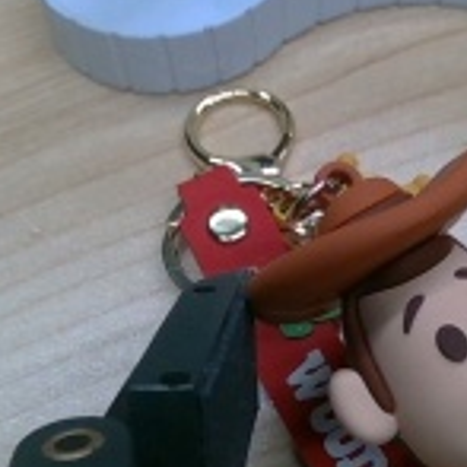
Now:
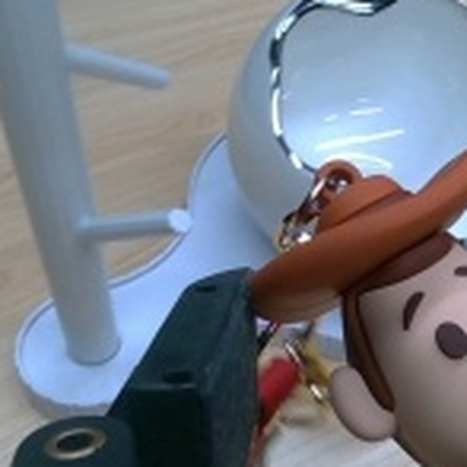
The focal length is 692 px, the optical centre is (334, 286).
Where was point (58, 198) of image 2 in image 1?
out of view
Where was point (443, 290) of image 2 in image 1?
moved
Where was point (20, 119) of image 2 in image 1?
out of view
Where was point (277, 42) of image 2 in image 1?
out of view
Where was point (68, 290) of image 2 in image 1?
out of view
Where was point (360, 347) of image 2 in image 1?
on the gripper
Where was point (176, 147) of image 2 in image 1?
out of view
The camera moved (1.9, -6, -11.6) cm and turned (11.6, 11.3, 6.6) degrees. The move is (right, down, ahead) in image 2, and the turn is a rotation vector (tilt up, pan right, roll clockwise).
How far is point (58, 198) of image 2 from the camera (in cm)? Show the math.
Same point in image 1: out of view, so can't triangulate
Estimated depth ≈ 20.3 cm
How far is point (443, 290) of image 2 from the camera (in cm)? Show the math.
Same point in image 1: it moved, so can't triangulate
Estimated depth ≈ 9.7 cm
